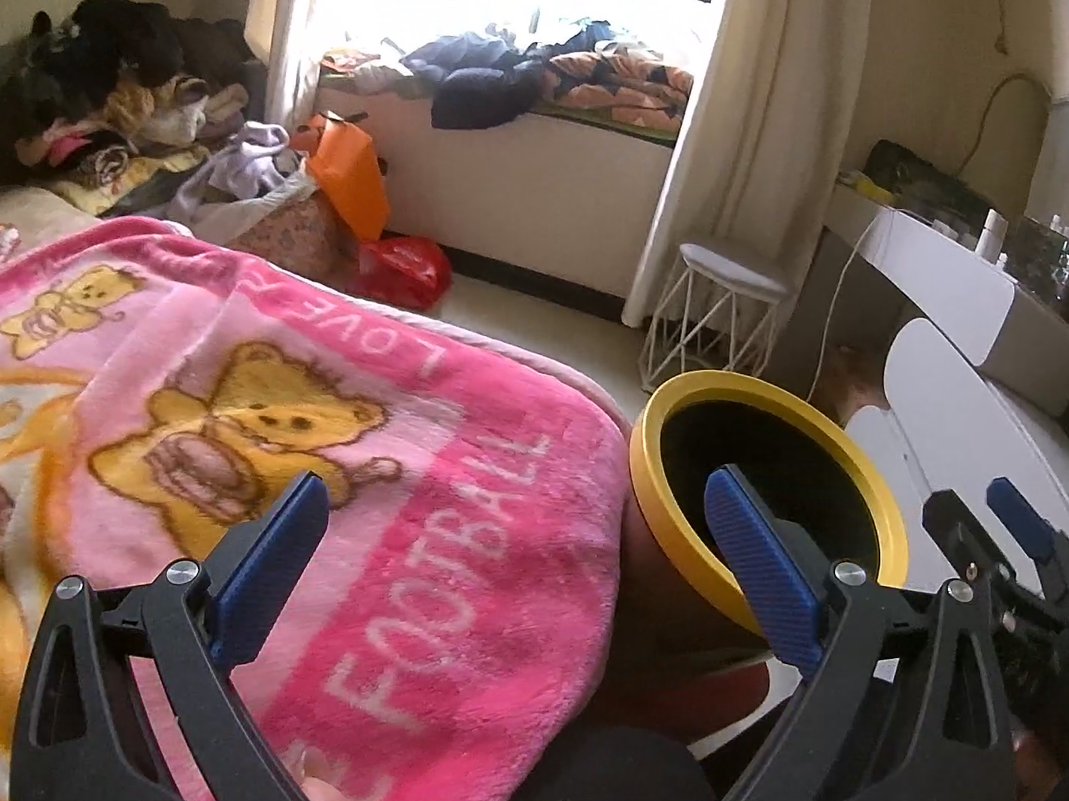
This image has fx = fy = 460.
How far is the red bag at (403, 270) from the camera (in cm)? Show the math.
Real size ≈ 33.5 cm
Edges: (358, 259), (450, 282)
Apparent size = √((450 − 358)² + (282 − 259)²) = 95 px
Distance = focal length × real size / apparent size = 460 × 33.5 / 95 = 162.2 cm
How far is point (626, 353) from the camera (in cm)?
149.8
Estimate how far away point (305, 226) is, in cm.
134.0
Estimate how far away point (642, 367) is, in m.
1.40
